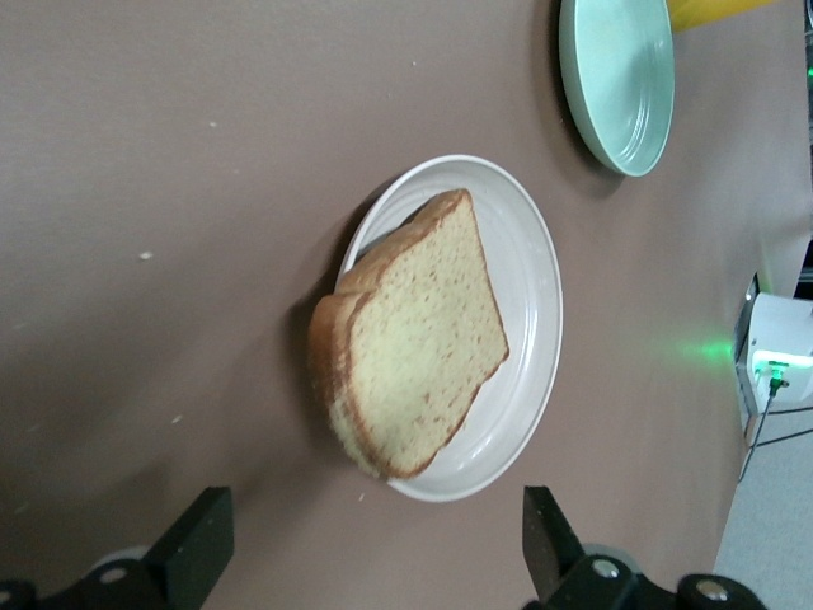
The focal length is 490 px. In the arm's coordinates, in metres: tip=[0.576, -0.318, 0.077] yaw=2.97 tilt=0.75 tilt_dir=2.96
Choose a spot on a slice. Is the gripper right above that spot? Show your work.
Slice: pixel (408, 339)
Going straight down, the gripper lands at: (258, 433)
Offset right in the picture ≈ 0.062 m
Offset up in the picture ≈ 0.040 m
Picture right, in the arm's axes = (cos(yaw), sin(yaw)) = (cos(2.97), sin(2.97)) = (-0.985, 0.171)
Picture up, in the arm's axes = (-sin(yaw), cos(yaw)) = (-0.171, -0.985)
Move = offset right · picture right + offset up · picture up = 0.062 · (-0.985, 0.171) + 0.040 · (-0.171, -0.985) = (-0.068, -0.029) m
Target = tip + move = (0.576, -0.318) + (-0.068, -0.029) = (0.508, -0.347) m
Length of the move = √((-0.068)² + (-0.029)²) = 0.074 m
Lined up (within 0.02 m)? 0.074 ≥ 0.02, so no
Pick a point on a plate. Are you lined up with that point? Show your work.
Plate: pixel (503, 416)
Going straight down, the gripper lands at: (258, 433)
Offset right in the picture ≈ 0.173 m
Offset up in the picture ≈ -0.029 m (measured parallel to the ground, though from here the point appears above the landing spot)
Picture right, in the arm's axes = (cos(yaw), sin(yaw)) = (cos(2.97), sin(2.97)) = (-0.985, 0.171)
Picture up, in the arm's axes = (-sin(yaw), cos(yaw)) = (-0.171, -0.985)
Move = offset right · picture right + offset up · picture up = 0.173 · (-0.985, 0.171) + (-0.029) · (-0.171, -0.985) = (-0.165, 0.058) m
Target = tip + move = (0.576, -0.318) + (-0.165, 0.058) = (0.411, -0.260) m
Length of the move = √((-0.165)² + 0.058²) = 0.175 m
Lined up (within 0.02 m)? 0.175 ≥ 0.02, so no
